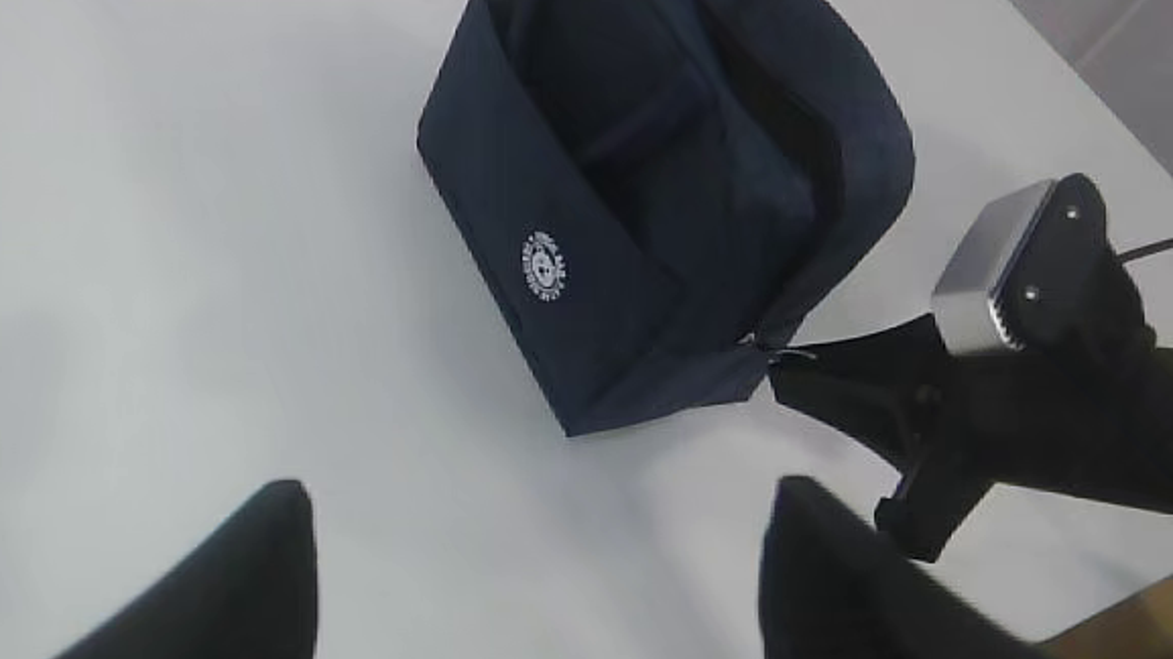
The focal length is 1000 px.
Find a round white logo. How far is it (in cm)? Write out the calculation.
Position in the image: (545, 263)
Edges: (532, 233), (554, 299)
Span in pixels = √((554 - 532)² + (299 - 233)²) = 70 px
Physical span ≈ 3.4 cm
Distance from the camera = focal length × physical span / span in pixels = 1000 × 3.4 / 70 = 48.6 cm
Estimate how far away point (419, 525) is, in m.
0.459
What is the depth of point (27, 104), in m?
0.529
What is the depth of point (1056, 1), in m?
1.225
